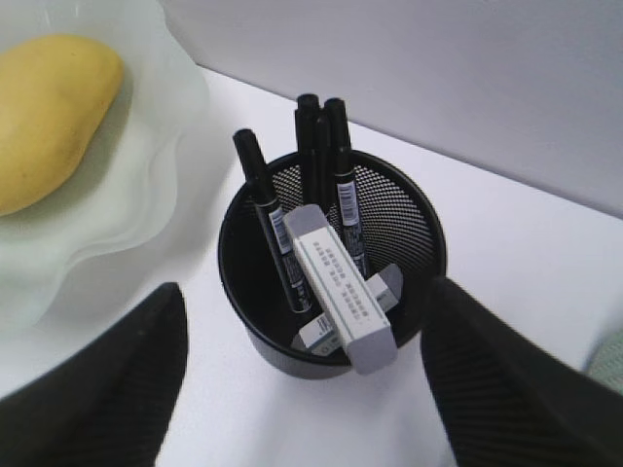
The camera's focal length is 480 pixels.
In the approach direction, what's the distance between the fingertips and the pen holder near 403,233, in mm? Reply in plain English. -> Ignoring sideways offset, the pen holder near 403,233 is ahead of the fingertips along the gripper's axis by 79 millimetres.
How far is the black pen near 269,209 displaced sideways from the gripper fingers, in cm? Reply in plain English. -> The arm's lateral step to align the jaws with the black pen near 269,209 is 1.4 centimetres to the left.
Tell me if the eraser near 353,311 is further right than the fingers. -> yep
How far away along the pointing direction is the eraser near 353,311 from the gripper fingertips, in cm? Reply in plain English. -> The approach-axis offset between the TCP and the eraser near 353,311 is 3.0 centimetres.
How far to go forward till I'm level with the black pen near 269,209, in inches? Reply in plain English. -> Counting only the direction the gripper points, the black pen near 269,209 is ahead of the jaw tips by 2.5 inches.
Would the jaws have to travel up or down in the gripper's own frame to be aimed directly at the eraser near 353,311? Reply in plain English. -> In the gripper's frame, pointing straight at the eraser near 353,311 requires the gripper to move down.
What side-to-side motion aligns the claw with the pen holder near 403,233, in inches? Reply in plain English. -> Lining my fingers up with the pen holder near 403,233 takes a sideways move of 1.6 inches to the right.
